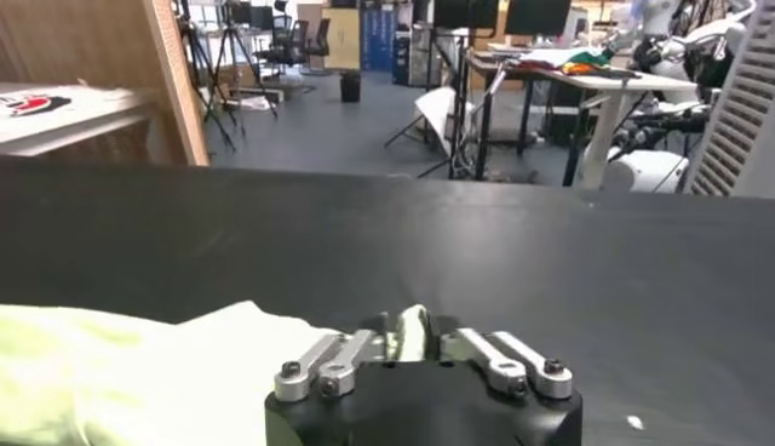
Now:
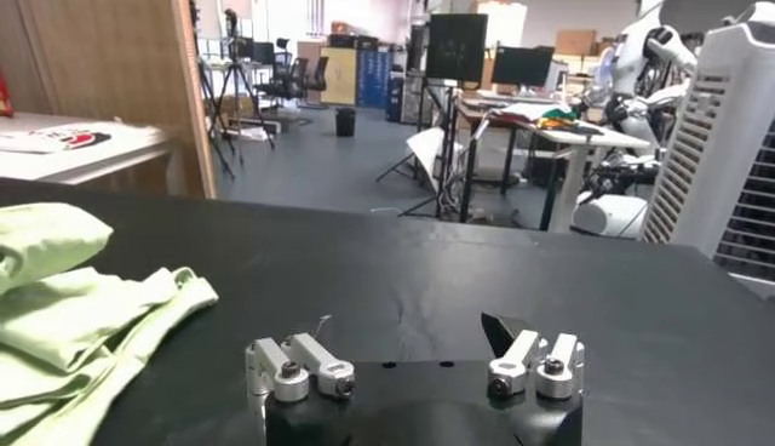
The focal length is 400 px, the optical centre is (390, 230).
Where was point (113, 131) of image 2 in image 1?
[74, 95]
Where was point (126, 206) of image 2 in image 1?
[61, 177]
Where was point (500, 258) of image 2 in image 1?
[546, 226]
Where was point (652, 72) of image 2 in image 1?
[689, 8]
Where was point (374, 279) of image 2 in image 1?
[374, 261]
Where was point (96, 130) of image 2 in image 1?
[54, 94]
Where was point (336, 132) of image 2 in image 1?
[341, 98]
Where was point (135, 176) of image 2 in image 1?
[117, 147]
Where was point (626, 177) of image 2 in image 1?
[670, 124]
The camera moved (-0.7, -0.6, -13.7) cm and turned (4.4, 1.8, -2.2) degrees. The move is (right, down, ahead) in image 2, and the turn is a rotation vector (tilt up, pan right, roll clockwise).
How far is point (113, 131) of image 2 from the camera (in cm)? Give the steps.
In image 1: (74, 95)
Lens distortion: small
Corrected for the turn = (74, 95) rotated by (-4.4, -1.8, 2.2) degrees = (66, 113)
Shift in x = 66 − 113 = -47 px
Pixels from centre = 66 − 390 = -324 px
Depth = (focal length × move right − pixels from centre × move ahead) / shift = (400 × (-0.7) − (-324) × (-13.7)) / (-47) = (-280 − 4438.8) / (-47) = -4718.8 / (-47) = 100.4 cm
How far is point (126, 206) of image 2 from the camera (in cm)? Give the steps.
In image 1: (61, 177)
Lens distortion: small
Corrected for the turn = (61, 177) rotated by (-4.4, -1.8, 2.2) degrees = (44, 194)
Shift in x = 44 − 126 = -82 px
Pixels from centre = 44 − 390 = -346 px
Depth = (focal length × move right − pixels from centre × move ahead) / shift = (400 × (-0.7) − (-346) × (-13.7)) / (-82) = (-280 − 4740.2) / (-82) = -5020.2 / (-82) = 61.2 cm
